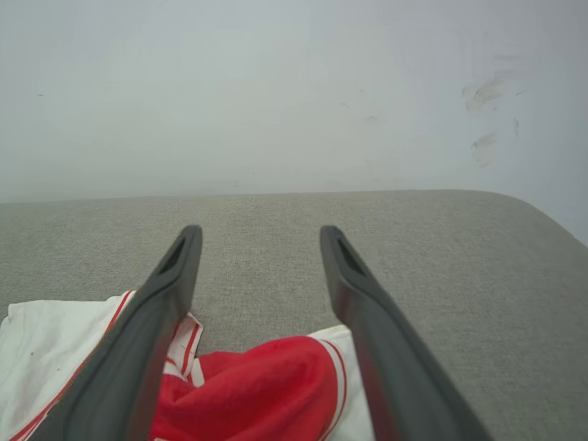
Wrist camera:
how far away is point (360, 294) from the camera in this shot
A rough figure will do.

About 3 inches.

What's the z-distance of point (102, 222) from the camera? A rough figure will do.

About 16 inches from the camera.

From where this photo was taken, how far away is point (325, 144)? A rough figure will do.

It's 23 inches away.

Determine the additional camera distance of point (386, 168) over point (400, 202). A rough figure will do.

It's 7 inches farther away.

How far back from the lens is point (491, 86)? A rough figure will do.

It's roughly 21 inches from the lens.

